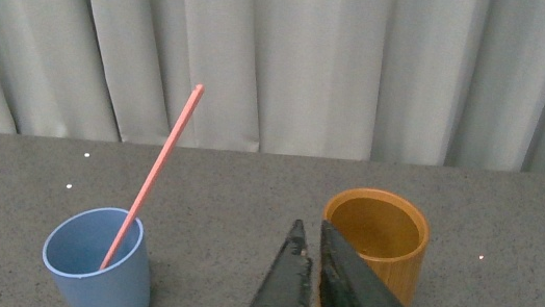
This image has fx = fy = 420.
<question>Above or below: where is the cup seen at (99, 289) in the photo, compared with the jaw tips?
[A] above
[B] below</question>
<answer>[B] below</answer>
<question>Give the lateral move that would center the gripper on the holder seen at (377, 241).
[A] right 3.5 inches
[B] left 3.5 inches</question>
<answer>[A] right 3.5 inches</answer>
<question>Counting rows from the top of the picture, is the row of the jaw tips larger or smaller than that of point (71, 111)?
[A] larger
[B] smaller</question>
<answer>[A] larger</answer>
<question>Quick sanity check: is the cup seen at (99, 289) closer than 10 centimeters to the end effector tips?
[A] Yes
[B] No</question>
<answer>[B] No</answer>
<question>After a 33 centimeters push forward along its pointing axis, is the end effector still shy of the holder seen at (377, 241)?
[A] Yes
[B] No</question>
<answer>[B] No</answer>
